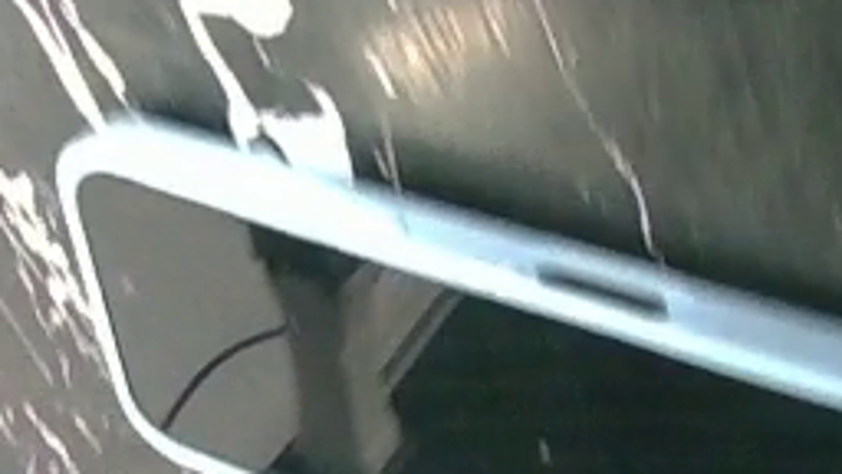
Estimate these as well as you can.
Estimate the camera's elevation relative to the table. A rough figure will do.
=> It's 14cm up.
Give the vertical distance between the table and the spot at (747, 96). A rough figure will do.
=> Its height is 0cm.
